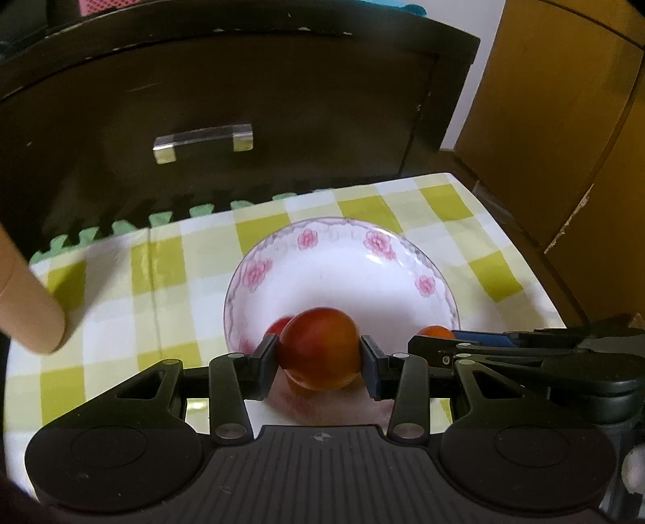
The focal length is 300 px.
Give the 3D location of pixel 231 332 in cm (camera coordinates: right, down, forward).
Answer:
(-6.2, 4.1, 20.0)

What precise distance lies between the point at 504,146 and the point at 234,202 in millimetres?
743

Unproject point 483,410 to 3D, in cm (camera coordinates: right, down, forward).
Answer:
(4.1, 3.5, 6.2)

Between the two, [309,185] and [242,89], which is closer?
[242,89]

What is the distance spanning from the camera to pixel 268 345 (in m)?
0.131

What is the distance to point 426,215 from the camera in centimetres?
33.3

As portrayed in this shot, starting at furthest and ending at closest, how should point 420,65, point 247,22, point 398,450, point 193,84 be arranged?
point 420,65, point 193,84, point 247,22, point 398,450

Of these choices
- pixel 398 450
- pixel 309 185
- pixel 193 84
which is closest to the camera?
pixel 398 450

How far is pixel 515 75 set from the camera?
0.540 m

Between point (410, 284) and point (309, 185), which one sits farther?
point (309, 185)

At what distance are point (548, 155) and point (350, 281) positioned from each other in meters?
0.659

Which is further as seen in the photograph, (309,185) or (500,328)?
(309,185)

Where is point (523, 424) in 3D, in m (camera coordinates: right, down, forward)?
(0.048, 0.037, 0.054)

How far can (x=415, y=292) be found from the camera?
25.8cm

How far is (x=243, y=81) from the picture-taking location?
0.213 metres

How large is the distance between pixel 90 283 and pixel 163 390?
0.785 ft

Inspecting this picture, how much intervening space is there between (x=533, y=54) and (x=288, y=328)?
85.4 centimetres

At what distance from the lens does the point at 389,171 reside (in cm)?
34.8

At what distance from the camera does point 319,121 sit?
268 millimetres

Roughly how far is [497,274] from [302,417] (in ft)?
0.852

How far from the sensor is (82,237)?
0.840ft

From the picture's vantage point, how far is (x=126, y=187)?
249mm

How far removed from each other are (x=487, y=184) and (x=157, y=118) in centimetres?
84.4
